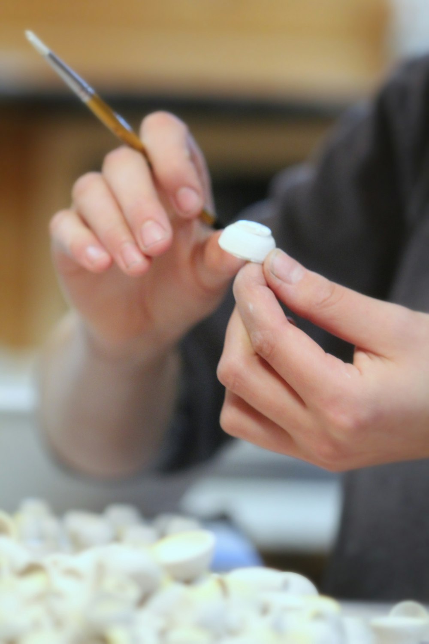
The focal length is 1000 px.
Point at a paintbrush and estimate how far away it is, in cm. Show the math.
Position in the image: (98, 106)
Edge pixels: (25, 33), (216, 226)
Size in pixels = √((216 - 25)² + (226 - 33)²) = 272 px
True size ≈ 12.6 cm
Distance from the camera = focal length · true size / size in pixels = 1000 · 12.6 / 272 = 46.3 cm
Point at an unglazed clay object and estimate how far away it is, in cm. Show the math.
Position in the image: (273, 580)
Edge pixels: (228, 573), (316, 588)
Size in pixels = √((316 - 228)² + (588 - 573)²) = 89 px
True size ≈ 3.6 cm
Distance from the camera = focal length · true size / size in pixels = 1000 · 3.6 / 89 = 40.4 cm
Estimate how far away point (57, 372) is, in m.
0.65
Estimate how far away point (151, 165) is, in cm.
48.6
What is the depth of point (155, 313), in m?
0.51
